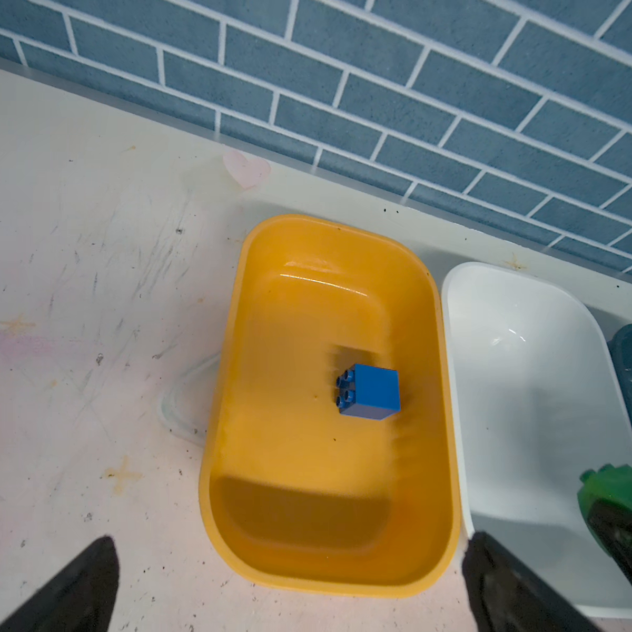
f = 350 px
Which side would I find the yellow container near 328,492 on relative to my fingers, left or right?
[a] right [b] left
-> [a]
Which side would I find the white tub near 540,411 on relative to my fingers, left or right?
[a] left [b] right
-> [b]
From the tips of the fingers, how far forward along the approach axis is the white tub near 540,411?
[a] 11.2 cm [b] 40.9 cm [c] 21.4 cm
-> [c]
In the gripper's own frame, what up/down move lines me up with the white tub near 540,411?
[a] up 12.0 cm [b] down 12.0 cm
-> [b]
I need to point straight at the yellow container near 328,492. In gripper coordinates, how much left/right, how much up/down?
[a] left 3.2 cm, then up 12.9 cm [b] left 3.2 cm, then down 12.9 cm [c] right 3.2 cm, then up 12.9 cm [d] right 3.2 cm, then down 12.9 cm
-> [d]
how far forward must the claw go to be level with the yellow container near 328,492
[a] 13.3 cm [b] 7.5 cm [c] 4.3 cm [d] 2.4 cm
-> [a]
